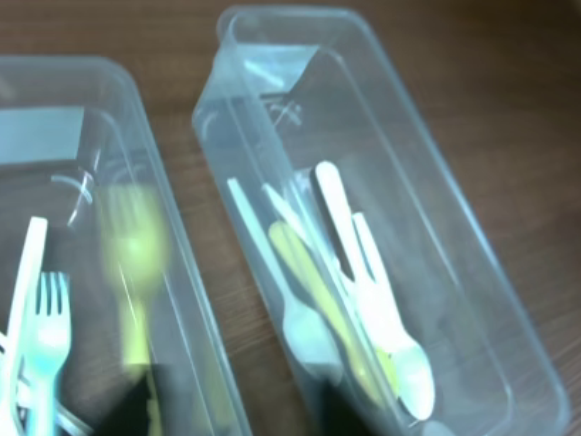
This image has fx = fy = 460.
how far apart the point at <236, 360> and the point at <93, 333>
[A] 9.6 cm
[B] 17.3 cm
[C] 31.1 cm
A

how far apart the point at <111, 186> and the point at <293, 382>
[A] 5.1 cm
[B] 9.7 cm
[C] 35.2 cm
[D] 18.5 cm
D

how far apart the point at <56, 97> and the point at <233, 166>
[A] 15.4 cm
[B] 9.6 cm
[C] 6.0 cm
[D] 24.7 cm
A

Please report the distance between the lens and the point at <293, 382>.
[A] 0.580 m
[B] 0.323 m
B

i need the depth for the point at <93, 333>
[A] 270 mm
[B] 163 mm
A

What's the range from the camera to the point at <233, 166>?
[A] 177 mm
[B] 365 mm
B

